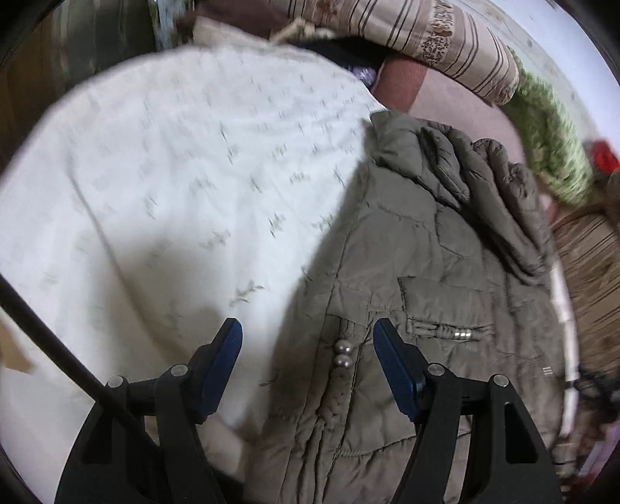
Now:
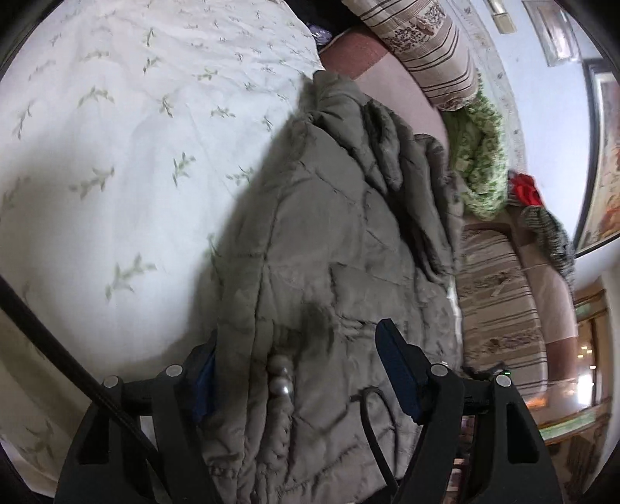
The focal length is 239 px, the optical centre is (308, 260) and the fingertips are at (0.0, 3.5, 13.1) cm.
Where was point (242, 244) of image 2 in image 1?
[322, 268]
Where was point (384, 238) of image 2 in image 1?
[460, 249]
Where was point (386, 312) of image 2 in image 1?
[462, 315]
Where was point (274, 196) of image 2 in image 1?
[344, 232]
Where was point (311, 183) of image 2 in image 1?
[374, 216]
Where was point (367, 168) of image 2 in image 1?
[435, 190]
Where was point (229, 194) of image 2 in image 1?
[315, 238]
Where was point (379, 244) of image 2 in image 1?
[456, 256]
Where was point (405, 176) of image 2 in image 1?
[471, 187]
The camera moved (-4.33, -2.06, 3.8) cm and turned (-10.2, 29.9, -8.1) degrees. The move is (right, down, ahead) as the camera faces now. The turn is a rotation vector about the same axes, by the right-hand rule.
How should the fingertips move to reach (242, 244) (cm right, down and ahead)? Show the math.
Match in image 1: (322, 268)
Lens distortion: small
Corrected for the turn = (322, 268) rotated by (10.2, -29.9, 8.1) degrees = (190, 215)
Parallax in x = 190 − 242 = -52 px
Pixels from centre = 190 − 308 = -118 px
Depth = (focal length × move right − pixels from centre × move ahead) ÷ parallax = (239 × (-4.33) − (-118) × 3.8) ÷ (-52) = (-1034.87 − (-448.4)) ÷ (-52) = -586.47 ÷ (-52) = 11.3 cm
Right of the camera = (x − centre x) × depth ÷ focal length = (242 − 308) × 11.3 ÷ 239 = -3.1 cm
Down from the camera = (y − centre y) × depth ÷ focal length = (244 − 260) × 11.3 ÷ 239 = -0.8 cm
From the fingertips = (right, down, depth) − fingertips = (-3.1, -0.8, 11.3) − (0.0, 3.5, 13.1) = (-3.1, -4.3, -1.8) cm
Between the fingers? no
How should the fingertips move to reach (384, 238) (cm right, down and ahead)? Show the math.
Match in image 1: (460, 249)
Lens distortion: too large to triangulate
Depth ≈ 25.6 cm
Right of the camera ≈ 8.5 cm
Down from the camera ≈ -2.4 cm
From the fingertips = (right, down, depth) − fingertips = (8.5, -2.4, 25.6) − (0.0, 3.5, 13.1) = (8.5, -5.9, 12.5) cm
Between the fingers? no
